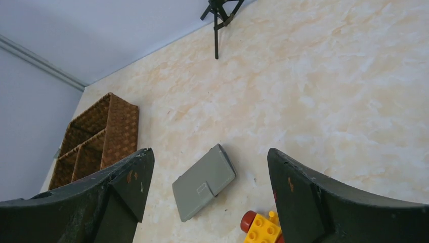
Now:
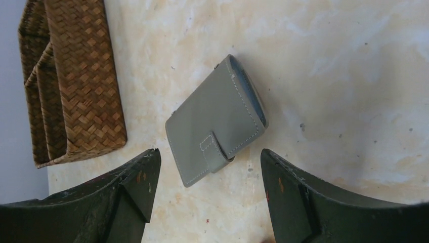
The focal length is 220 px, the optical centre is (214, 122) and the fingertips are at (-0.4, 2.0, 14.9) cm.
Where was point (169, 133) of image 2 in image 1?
[175, 190]
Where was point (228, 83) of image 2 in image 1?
[217, 155]
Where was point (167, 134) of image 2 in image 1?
[173, 191]
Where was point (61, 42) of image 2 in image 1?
[111, 130]
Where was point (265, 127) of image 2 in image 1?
[236, 177]
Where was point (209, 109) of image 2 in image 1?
[204, 170]
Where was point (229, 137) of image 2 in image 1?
[216, 183]
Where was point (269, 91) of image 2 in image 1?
[238, 162]
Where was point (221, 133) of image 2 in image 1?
[211, 181]
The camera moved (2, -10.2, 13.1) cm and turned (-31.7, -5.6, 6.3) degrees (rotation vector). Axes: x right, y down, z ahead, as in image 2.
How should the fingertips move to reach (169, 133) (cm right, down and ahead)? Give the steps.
In image 1: (175, 190)
Lens distortion: small
Without the rotation = (175, 190) rotated by (31.7, 5.6, -6.3) degrees = (199, 68)
Shift in y = 68 - 133 = -65 px
Pixels from centre = 68 - 122 = -54 px
Depth = (focal length * move down - pixels from centre * move ahead) / shift = (220 * (-10.2) - (-54) * 13.1) / (-65) = (-2244 - (-707.4)) / (-65) = -1536.6 / (-65) = 23.6 cm
Right of the camera = (x - centre x) * depth / focal length = (169 - 214) * 23.6 / 220 = -4.8 cm
Down from the camera = (y - centre y) * depth / focal length = (133 - 122) * 23.6 / 220 = 1.2 cm
Offset = (right, down, depth) - fingertips = (-4.8, 1.2, 23.6) - (-0.4, 2.0, 14.9) = (-4.4, -0.8, 8.7) cm
Between the fingers? no
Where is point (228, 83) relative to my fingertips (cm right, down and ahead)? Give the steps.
In image 1: (217, 155)
Lens distortion: small
Without the rotation = (217, 155) rotated by (31.7, 5.6, -6.3) degrees = (237, 26)
Shift in y = 26 - 83 = -57 px
Pixels from centre = 26 - 122 = -96 px
Depth = (focal length * move down - pixels from centre * move ahead) / shift = (220 * (-10.2) - (-96) * 13.1) / (-57) = (-2244 - (-1257.6)) / (-57) = -986.4 / (-57) = 17.3 cm
Right of the camera = (x - centre x) * depth / focal length = (228 - 214) * 17.3 / 220 = 1.1 cm
Down from the camera = (y - centre y) * depth / focal length = (83 - 122) * 17.3 / 220 = -3.1 cm
Offset = (right, down, depth) - fingertips = (1.1, -3.1, 17.3) - (-0.4, 2.0, 14.9) = (1.5, -5.1, 2.4) cm
Between the fingers? no
